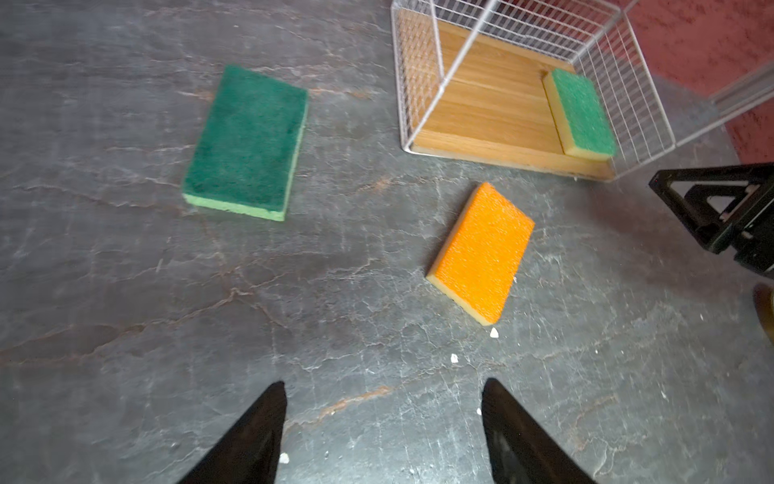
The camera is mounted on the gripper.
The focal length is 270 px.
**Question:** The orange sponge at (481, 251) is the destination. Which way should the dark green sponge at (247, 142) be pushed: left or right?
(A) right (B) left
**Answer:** (A)

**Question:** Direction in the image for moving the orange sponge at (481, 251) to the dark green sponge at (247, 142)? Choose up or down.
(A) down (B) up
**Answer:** (B)

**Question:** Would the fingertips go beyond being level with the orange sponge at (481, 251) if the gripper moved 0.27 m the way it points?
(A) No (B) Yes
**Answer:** (B)

